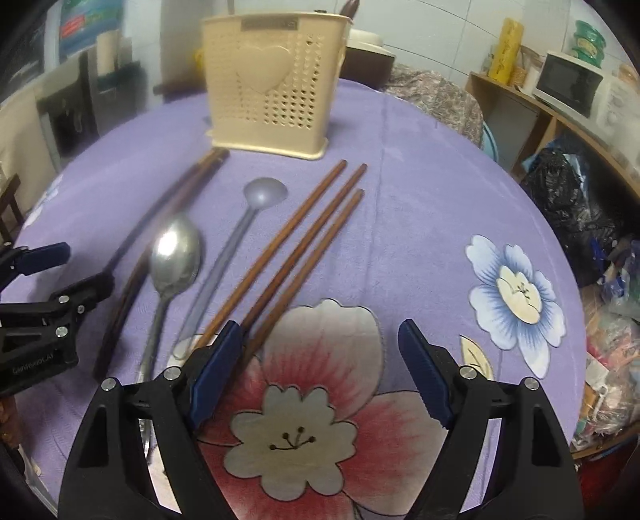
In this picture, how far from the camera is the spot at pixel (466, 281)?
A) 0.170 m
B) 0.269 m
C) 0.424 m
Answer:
A
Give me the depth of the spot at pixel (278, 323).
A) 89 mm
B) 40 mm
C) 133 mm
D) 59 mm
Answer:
C
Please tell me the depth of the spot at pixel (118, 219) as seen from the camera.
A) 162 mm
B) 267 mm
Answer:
A
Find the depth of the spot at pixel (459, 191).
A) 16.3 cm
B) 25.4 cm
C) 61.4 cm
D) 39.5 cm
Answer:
B
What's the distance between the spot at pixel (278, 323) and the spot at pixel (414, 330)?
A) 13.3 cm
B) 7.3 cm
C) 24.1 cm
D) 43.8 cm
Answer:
B
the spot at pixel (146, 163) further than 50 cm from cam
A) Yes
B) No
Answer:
B
